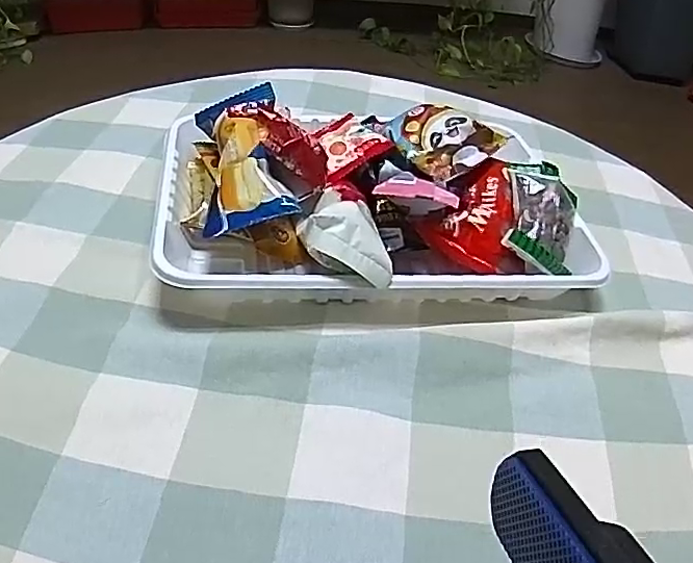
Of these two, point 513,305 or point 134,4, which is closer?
point 513,305

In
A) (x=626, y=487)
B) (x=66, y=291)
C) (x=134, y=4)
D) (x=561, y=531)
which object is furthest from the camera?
(x=134, y=4)

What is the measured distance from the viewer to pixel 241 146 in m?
0.407

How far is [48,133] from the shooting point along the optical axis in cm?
54.1

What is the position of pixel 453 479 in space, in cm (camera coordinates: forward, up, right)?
(30.7, -9.6, 5.5)

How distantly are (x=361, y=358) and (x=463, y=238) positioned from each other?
103 mm

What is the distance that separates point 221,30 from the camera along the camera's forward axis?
2.066 m

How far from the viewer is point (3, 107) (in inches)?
61.69

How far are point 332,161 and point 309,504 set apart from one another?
0.708 ft

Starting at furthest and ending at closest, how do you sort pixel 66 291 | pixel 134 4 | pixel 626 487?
pixel 134 4, pixel 66 291, pixel 626 487

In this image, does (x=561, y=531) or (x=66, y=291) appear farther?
(x=66, y=291)

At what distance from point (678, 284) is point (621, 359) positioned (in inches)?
4.71

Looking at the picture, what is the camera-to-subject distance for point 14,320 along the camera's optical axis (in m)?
0.370

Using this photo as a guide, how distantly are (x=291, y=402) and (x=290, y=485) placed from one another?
0.052 meters

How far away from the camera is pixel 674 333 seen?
408 millimetres

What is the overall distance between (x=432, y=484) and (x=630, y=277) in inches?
9.80

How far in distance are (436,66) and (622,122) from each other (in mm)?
622

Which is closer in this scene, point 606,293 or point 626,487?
point 626,487

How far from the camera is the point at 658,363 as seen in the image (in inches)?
15.11

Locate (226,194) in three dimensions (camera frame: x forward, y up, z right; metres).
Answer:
(0.399, 0.055, -0.075)

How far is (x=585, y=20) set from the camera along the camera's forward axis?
2.102 metres

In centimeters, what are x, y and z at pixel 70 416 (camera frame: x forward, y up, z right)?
(32.2, -7.4, -14.7)

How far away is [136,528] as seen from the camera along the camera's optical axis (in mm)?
278
